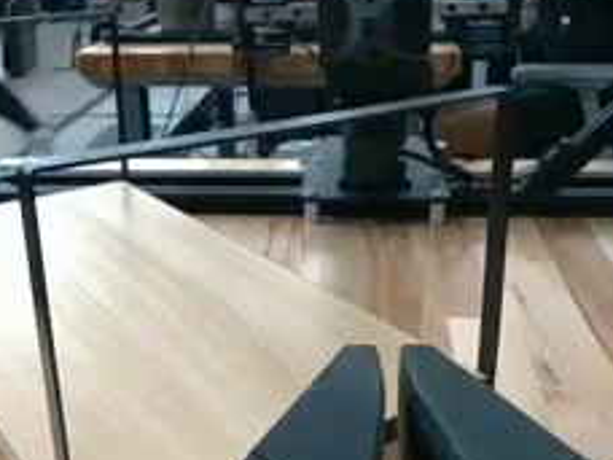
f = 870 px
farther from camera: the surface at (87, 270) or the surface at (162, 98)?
The surface at (162, 98)
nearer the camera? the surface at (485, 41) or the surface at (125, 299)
The surface at (125, 299)
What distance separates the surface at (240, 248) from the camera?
Roughly 56.8 cm
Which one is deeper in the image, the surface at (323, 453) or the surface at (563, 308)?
The surface at (563, 308)
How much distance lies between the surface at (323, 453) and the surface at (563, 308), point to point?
Roughly 54.0 cm
